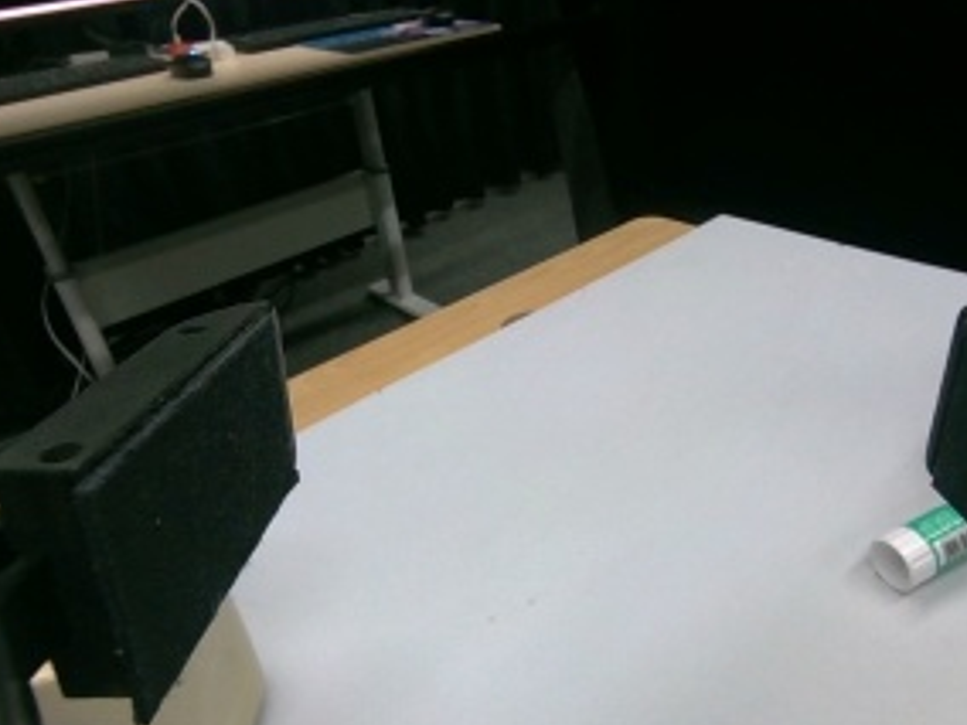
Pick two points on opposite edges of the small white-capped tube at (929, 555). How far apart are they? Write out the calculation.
True span ≈ 2.6 cm
Endpoints: (909, 521), (940, 574)
Span in pixels = √((940 - 909)² + (574 - 521)²) = 61 px
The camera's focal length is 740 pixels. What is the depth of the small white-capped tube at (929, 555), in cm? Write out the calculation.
Depth = focal length × true span / span in pixels = 740 × 2.6 / 61 = 31.5 cm
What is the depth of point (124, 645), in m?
0.066
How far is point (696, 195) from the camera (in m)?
1.486
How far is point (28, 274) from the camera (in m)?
1.698
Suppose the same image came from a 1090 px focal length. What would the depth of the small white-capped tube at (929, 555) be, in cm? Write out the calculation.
Depth = focal length × true span / span in pixels = 1090 × 2.6 / 61 = 46.5 cm
